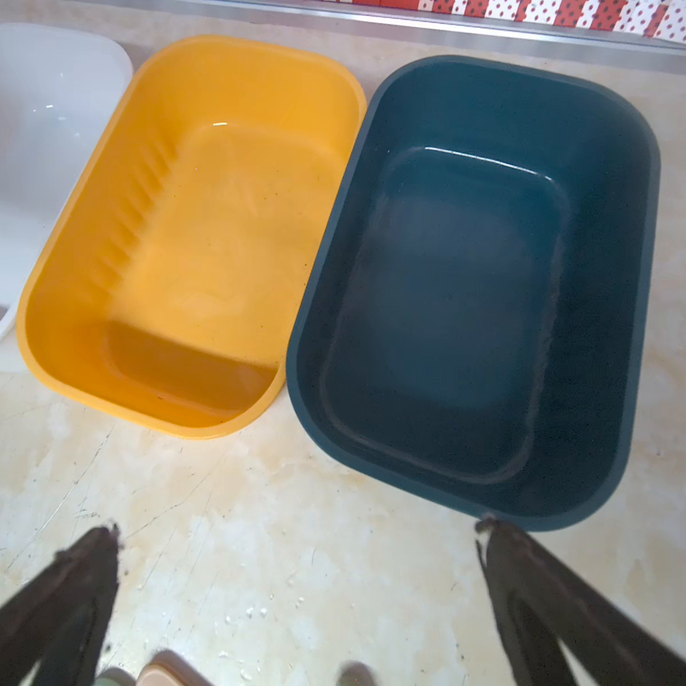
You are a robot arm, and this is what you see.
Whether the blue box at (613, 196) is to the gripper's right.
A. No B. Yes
B
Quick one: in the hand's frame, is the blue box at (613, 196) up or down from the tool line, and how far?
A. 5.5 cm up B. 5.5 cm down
A
